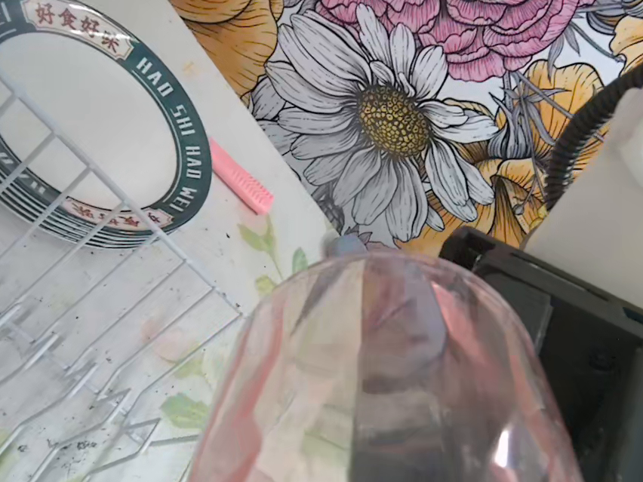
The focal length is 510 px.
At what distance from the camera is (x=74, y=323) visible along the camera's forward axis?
1.325ft

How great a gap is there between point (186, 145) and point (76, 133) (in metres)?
0.090

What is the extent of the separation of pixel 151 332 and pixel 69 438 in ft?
0.331

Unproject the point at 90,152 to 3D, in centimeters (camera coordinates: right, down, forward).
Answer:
(-18.4, -6.5, 45.2)

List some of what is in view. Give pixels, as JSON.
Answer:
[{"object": "pink tumbler", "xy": [275, 475]}]

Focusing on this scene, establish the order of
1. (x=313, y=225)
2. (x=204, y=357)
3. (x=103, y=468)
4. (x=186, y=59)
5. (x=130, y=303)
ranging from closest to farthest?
(x=103, y=468)
(x=130, y=303)
(x=204, y=357)
(x=186, y=59)
(x=313, y=225)

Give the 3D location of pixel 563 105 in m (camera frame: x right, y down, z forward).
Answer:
(0.293, -0.152, 0.594)

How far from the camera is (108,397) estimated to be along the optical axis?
395mm

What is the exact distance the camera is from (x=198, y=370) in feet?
1.513

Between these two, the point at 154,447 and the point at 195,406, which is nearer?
the point at 154,447

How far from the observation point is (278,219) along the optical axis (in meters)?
0.630

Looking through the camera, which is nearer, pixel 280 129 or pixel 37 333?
pixel 37 333

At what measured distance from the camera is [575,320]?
0.455ft

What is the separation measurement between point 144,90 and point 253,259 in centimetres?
18.2

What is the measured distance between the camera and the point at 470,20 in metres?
0.593

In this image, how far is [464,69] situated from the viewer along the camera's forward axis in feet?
2.031

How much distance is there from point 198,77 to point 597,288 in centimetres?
55.7

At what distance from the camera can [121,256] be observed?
1.493 feet
